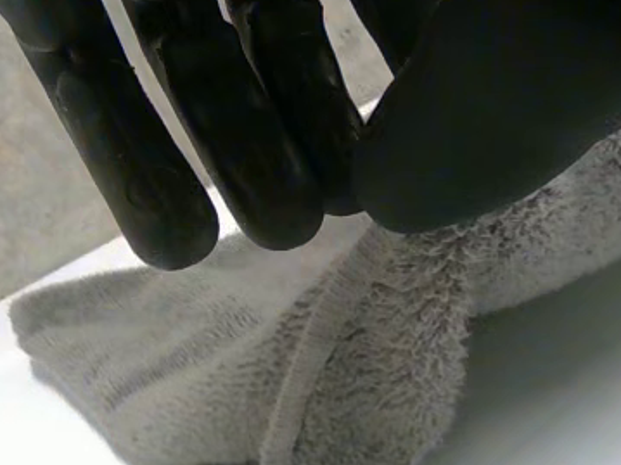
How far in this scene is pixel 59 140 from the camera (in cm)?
65.3

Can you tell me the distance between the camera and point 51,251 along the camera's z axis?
2.180ft

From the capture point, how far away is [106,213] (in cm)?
68.0

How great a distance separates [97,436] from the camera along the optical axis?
1.215 feet

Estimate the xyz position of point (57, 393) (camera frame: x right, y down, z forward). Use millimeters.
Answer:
(-156, 100, 429)

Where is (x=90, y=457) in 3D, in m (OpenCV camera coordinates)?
(-0.114, 0.117, 0.356)

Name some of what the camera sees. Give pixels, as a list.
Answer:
- towel [374,356]

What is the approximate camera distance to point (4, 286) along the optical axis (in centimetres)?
65.2

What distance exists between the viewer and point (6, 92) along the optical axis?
2.058 ft

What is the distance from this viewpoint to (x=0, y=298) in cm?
65.2

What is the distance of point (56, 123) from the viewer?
64.9cm
